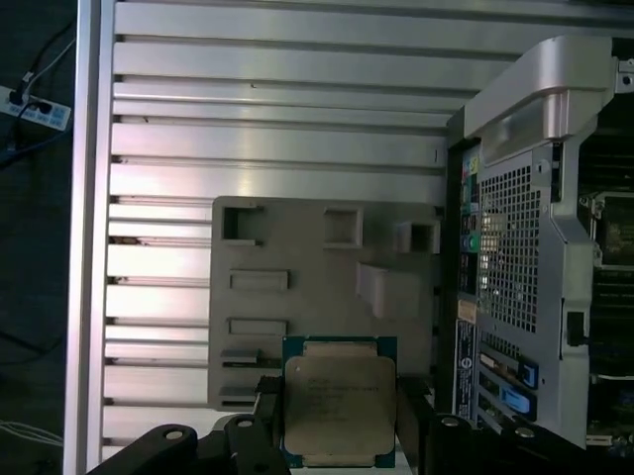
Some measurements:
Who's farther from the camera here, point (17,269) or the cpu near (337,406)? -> point (17,269)
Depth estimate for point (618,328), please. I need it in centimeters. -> approximately 38 cm
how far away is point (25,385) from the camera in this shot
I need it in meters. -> approximately 1.17 m
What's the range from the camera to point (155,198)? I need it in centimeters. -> approximately 38 cm
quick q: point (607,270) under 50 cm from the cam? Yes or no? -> yes
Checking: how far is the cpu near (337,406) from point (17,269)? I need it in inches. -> approximately 53 in
